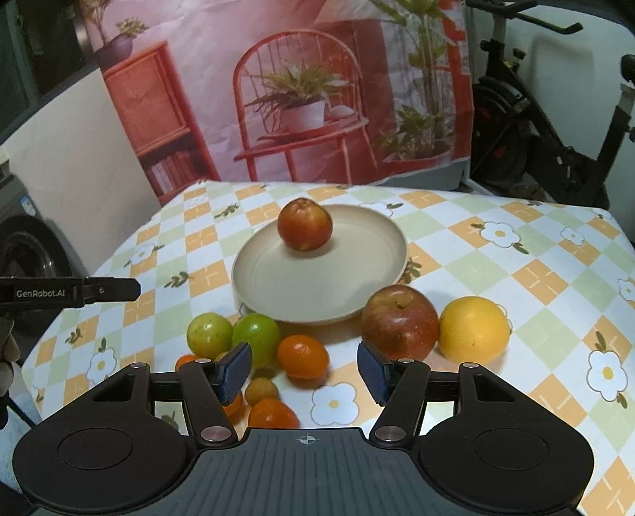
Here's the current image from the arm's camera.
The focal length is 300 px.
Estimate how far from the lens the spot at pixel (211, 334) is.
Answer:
10.3 inches.
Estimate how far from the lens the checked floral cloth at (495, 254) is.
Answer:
11.7 inches.
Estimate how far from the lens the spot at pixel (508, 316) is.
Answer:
9.3 inches.
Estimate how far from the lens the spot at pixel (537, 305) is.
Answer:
9.1 inches.
